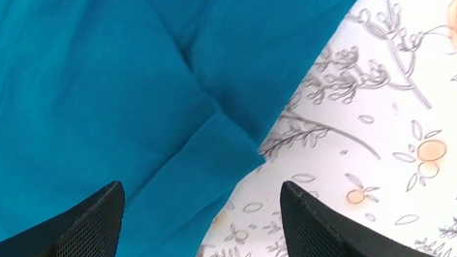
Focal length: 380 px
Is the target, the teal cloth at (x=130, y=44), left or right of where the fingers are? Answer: left
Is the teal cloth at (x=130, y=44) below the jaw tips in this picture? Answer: no
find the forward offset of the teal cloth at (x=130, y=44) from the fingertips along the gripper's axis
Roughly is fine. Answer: 73 mm
